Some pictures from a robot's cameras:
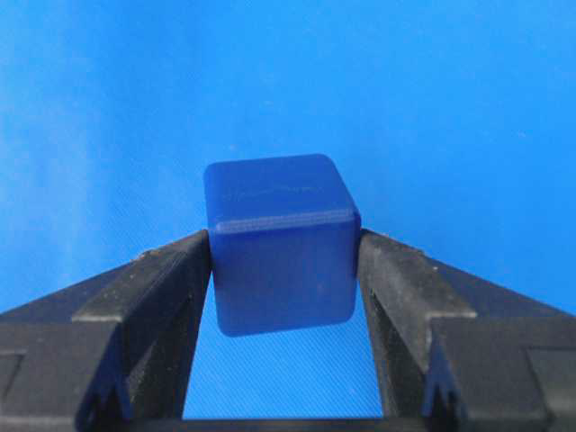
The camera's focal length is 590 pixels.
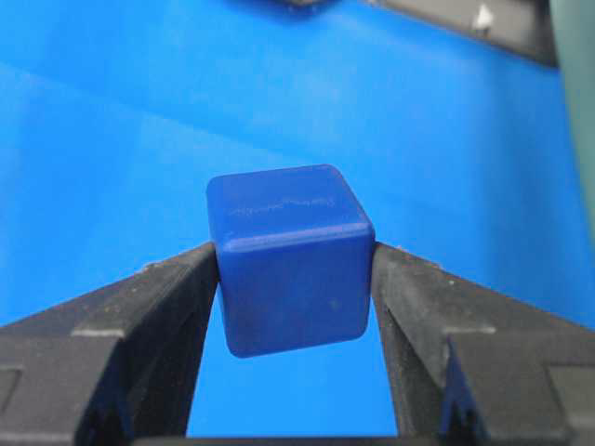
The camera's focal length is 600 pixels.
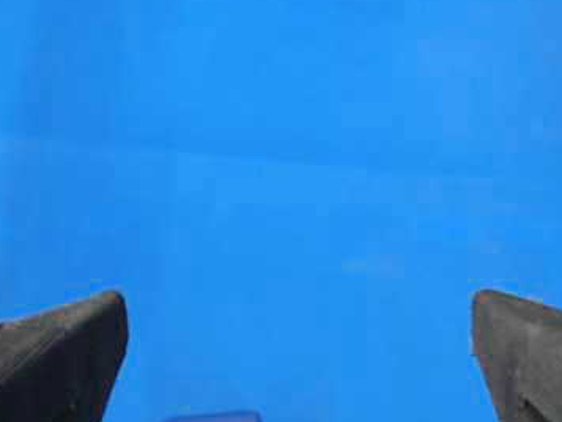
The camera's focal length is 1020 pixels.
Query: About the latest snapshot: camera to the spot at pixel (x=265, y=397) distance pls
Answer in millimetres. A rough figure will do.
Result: 456
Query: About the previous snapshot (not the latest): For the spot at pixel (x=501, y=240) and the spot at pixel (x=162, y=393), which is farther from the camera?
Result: spot at pixel (x=501, y=240)
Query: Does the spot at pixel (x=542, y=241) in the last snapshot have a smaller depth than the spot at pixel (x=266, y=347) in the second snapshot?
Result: no
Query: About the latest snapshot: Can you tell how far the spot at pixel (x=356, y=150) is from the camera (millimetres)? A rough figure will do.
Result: 554
